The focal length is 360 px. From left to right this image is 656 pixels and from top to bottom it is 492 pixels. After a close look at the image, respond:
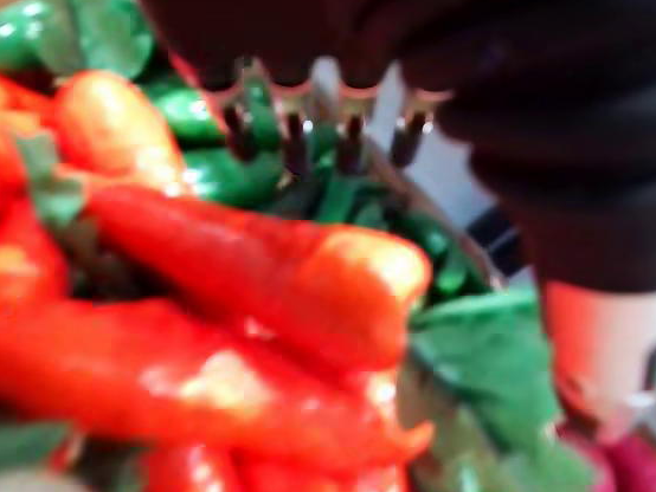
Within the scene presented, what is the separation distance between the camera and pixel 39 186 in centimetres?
11.5

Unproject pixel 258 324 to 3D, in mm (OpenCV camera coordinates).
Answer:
(-22, 25, 111)

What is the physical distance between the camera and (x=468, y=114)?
7.3 centimetres

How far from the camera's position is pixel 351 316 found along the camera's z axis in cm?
9.6

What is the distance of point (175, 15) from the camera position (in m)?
0.07

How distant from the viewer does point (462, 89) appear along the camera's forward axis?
2.57 inches

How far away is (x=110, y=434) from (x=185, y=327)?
3.1cm

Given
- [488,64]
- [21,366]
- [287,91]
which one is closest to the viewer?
[488,64]

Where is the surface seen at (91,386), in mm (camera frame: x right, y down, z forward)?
(-59, 35, 90)

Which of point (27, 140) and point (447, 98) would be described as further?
point (27, 140)

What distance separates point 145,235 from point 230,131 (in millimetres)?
45

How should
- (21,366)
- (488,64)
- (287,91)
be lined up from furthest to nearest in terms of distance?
(287,91)
(21,366)
(488,64)

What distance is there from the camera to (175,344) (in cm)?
10.0

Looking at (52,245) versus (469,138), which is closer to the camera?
(469,138)

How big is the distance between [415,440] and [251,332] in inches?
2.55

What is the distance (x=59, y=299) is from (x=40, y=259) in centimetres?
1.5

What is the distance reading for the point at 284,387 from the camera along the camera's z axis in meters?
0.10

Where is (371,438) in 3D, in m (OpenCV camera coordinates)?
(0.013, 0.059, 0.109)

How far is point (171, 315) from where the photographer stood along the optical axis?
10.6cm

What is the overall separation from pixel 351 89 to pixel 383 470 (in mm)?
131

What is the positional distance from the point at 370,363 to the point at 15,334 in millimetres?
92

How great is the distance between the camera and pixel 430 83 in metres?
0.06
